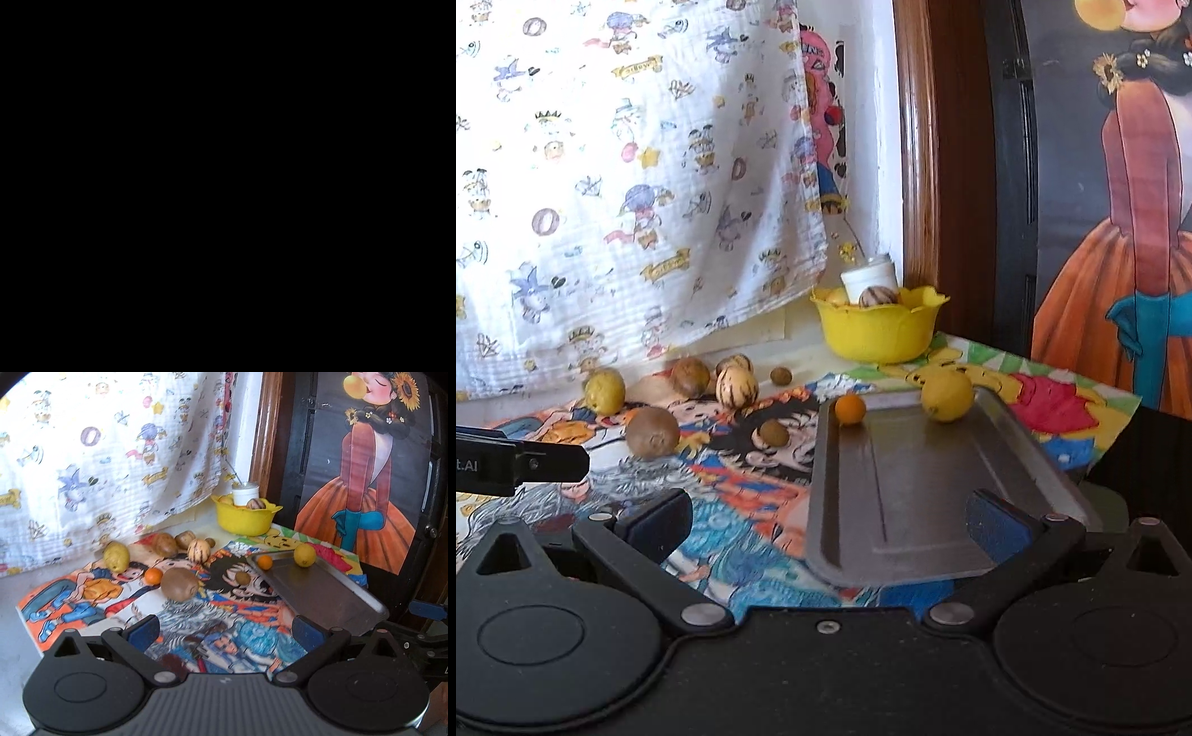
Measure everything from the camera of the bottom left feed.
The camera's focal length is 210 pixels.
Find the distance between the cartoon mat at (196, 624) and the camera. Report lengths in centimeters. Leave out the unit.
28.1
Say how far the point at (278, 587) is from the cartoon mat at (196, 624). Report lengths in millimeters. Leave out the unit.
186
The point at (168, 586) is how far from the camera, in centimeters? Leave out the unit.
30.4
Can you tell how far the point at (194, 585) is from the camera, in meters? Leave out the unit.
0.309
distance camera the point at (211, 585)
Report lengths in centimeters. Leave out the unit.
37.8
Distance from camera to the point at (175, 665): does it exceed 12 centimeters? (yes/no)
yes
